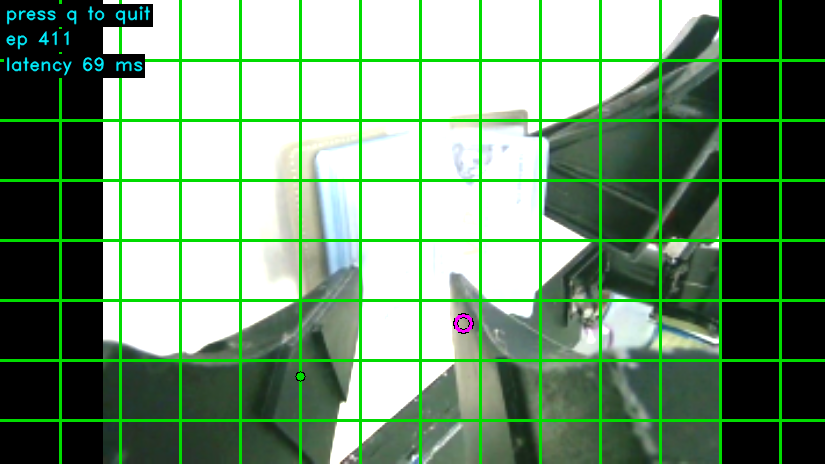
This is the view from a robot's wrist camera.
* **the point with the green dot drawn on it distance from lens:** 7 centimetres
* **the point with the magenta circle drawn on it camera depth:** 9 centimetres
